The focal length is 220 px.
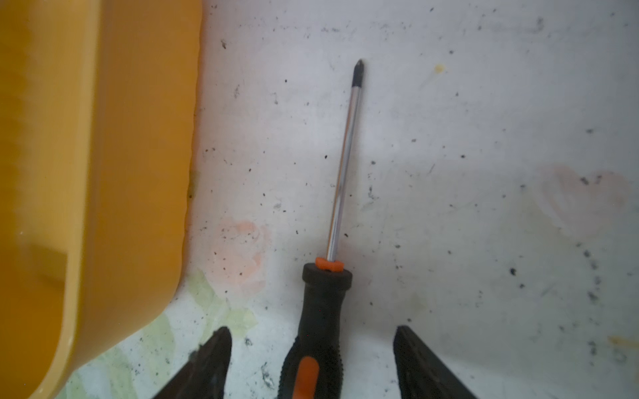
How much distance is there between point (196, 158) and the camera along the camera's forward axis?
0.14 m

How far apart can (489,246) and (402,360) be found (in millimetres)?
69

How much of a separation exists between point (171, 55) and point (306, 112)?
0.232 ft

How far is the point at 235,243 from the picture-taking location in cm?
13.5

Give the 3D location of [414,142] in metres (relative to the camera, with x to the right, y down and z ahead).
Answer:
(0.052, -0.032, 0.117)

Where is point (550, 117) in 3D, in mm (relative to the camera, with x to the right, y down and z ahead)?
(111, -40, 105)

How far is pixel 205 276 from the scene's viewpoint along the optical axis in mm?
139

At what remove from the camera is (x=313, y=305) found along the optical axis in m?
0.11

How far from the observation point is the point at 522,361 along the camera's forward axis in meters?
0.11

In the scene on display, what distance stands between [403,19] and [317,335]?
6.19 inches

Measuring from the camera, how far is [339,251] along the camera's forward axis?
0.407 ft

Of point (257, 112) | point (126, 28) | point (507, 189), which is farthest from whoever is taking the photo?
point (257, 112)

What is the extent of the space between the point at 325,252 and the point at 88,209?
0.326 feet

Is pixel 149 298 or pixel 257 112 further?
pixel 257 112

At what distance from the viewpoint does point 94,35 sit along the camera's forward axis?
75 millimetres

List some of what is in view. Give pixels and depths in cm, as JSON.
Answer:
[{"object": "screwdriver", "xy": [323, 300], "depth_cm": 10.7}]

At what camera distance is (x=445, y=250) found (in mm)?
114
